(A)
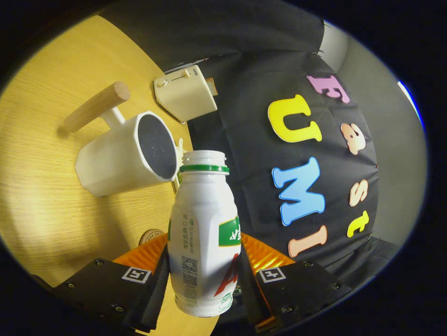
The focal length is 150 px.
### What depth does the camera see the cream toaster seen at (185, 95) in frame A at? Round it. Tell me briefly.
Looks like 40 centimetres.

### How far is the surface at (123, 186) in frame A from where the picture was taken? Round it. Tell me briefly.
Somewhere near 12 centimetres.

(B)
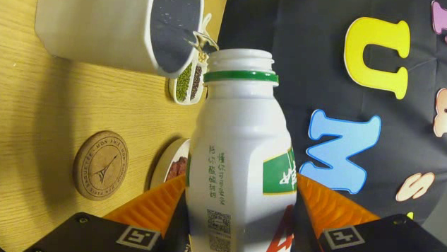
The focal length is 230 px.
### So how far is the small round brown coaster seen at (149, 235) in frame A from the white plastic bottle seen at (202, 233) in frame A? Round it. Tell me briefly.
Approximately 17 centimetres.

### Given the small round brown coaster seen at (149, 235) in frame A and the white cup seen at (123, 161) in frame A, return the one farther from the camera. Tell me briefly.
The small round brown coaster, I'd say.

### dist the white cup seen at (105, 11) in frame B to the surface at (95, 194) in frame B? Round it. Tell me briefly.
Looks like 22 centimetres.

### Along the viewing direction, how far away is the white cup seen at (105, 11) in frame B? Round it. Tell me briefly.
9 centimetres.

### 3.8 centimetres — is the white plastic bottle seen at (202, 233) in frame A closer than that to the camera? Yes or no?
no

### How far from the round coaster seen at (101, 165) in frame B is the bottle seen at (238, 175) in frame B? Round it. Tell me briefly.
It's about 19 centimetres.

